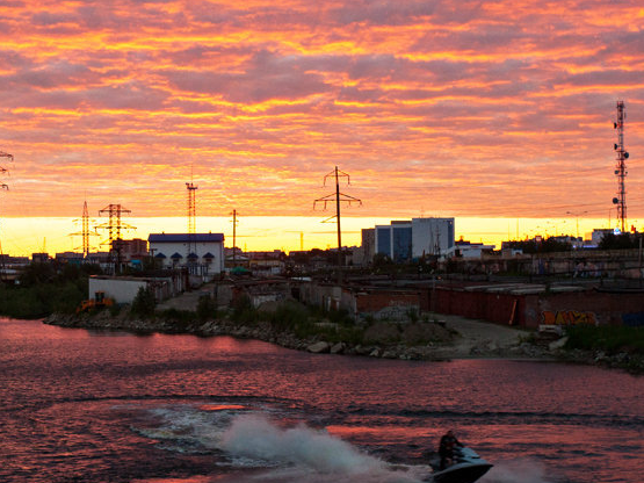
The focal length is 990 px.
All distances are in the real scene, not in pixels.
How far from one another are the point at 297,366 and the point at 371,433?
102ft

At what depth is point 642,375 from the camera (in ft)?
207

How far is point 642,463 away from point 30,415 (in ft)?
94.1

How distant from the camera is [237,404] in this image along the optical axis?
5208 centimetres

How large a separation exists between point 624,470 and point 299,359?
151 feet

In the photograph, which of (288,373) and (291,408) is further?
(288,373)

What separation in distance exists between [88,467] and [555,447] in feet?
58.0

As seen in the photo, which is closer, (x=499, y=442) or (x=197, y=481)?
(x=197, y=481)

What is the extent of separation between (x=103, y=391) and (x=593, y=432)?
28693mm

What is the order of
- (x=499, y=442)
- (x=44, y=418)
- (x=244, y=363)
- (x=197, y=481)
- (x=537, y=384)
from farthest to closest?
(x=244, y=363) > (x=537, y=384) > (x=44, y=418) > (x=499, y=442) > (x=197, y=481)

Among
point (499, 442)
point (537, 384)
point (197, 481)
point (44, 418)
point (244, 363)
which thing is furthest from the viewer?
point (244, 363)

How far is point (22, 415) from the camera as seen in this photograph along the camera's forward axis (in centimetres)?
4871

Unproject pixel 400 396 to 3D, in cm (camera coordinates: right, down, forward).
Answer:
(424, 849, 5501)

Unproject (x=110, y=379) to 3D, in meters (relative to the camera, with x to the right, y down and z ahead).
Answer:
(-14.09, 9.20, 65.05)

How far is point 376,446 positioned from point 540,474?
24.3 ft

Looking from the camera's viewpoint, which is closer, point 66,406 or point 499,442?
point 499,442

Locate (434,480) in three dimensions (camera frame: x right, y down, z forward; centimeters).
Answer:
(348, 750, 3178)

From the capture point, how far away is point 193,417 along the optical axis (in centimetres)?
4749

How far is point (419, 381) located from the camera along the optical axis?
62273mm

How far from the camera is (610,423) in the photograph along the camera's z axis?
44553mm

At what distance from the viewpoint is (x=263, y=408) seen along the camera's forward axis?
50745 millimetres

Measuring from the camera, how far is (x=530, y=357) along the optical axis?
73930mm

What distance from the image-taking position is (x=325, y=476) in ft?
114
